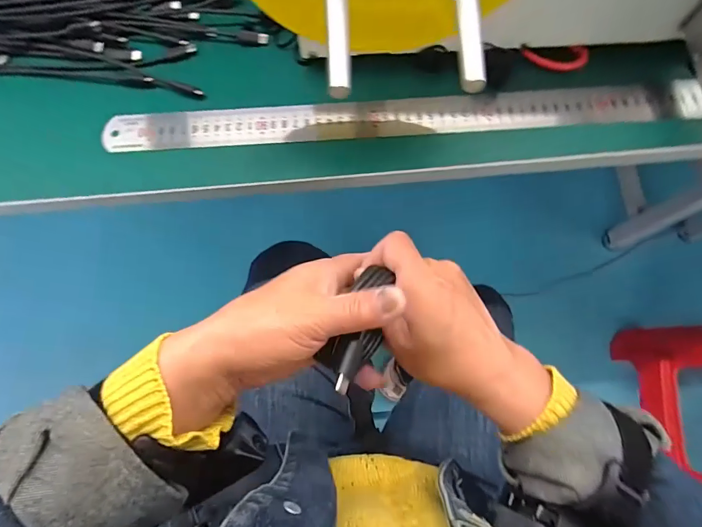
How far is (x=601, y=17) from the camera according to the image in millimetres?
391

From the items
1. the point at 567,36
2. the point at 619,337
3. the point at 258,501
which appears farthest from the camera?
the point at 619,337

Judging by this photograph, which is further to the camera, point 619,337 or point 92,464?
point 619,337

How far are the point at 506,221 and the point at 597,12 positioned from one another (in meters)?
1.137

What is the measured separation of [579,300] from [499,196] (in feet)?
1.463

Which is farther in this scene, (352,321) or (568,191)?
(568,191)

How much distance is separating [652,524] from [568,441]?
0.058 metres

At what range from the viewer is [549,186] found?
4.251 feet

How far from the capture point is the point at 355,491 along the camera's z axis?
0.286 metres

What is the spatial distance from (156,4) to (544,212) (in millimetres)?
1268

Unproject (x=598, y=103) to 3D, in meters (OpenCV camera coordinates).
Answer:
(0.217, -0.141, 0.356)

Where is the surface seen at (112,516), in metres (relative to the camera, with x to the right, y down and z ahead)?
(-0.117, 0.124, 0.190)

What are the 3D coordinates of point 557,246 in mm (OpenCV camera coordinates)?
(676, -57, 1323)

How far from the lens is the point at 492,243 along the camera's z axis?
1.545 meters

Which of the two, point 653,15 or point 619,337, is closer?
point 653,15

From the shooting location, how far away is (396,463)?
12.19 inches

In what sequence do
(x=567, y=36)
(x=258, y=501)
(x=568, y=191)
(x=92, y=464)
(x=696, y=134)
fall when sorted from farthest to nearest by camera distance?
1. (x=568, y=191)
2. (x=567, y=36)
3. (x=696, y=134)
4. (x=92, y=464)
5. (x=258, y=501)

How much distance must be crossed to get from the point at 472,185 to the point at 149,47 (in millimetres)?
1319

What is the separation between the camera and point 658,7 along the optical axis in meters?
0.356

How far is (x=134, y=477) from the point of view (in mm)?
195

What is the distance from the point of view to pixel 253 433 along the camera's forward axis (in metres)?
0.250

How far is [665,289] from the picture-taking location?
1.078 metres

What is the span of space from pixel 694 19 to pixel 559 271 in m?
1.095
